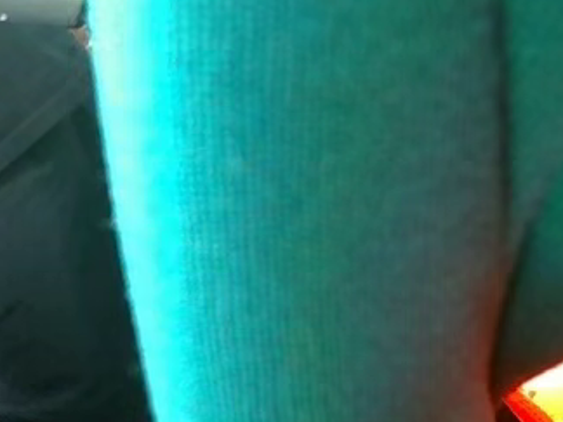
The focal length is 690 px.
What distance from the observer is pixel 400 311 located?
49mm

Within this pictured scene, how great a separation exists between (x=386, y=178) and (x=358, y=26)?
1.0 cm

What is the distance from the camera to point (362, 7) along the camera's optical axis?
4.5cm

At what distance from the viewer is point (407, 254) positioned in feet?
0.159

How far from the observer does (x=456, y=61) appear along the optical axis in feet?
0.155

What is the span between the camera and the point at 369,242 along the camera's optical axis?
4.8 centimetres

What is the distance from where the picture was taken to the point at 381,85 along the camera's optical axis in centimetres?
4.6

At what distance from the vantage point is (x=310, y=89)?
45 millimetres

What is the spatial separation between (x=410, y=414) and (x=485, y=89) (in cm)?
2.4

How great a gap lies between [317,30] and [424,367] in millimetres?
26

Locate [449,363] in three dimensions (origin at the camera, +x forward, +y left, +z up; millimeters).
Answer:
(52, -13, -12)

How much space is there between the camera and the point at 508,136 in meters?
0.050

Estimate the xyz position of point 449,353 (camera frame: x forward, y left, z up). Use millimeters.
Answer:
(51, -13, -11)

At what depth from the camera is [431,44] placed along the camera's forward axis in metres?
0.046

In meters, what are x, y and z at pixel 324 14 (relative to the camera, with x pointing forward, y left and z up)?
(0.044, -0.003, 0.013)
